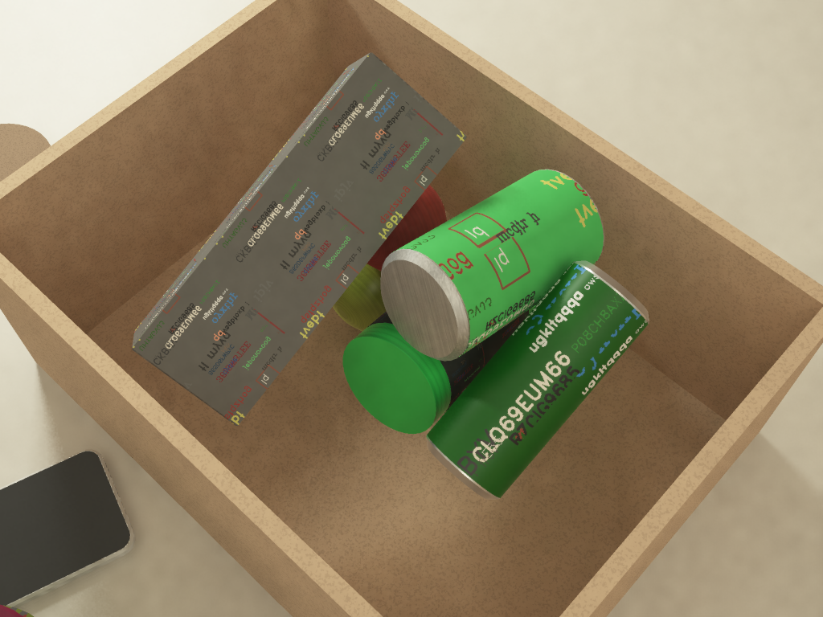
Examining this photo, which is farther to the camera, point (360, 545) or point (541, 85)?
point (541, 85)

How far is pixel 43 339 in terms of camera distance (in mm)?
616

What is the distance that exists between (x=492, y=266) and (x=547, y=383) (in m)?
0.068

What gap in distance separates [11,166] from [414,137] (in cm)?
39.5

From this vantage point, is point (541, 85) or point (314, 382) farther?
point (541, 85)

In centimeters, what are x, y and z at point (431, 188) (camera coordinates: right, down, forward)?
(1.2, -7.6, 66.4)

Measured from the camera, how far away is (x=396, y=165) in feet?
1.893

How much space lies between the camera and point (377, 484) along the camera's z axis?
2.263 feet

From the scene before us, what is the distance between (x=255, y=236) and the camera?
564 millimetres

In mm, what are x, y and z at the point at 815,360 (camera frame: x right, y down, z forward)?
(283, 36, 740)

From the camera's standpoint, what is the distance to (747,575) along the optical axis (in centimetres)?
66.3

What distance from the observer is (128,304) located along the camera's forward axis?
0.758 meters

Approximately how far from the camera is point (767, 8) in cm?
91.2

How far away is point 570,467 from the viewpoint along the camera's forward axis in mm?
696

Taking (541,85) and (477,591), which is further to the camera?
(541,85)

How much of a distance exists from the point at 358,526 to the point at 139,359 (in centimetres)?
19.7

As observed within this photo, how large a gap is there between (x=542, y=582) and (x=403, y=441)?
0.422 ft

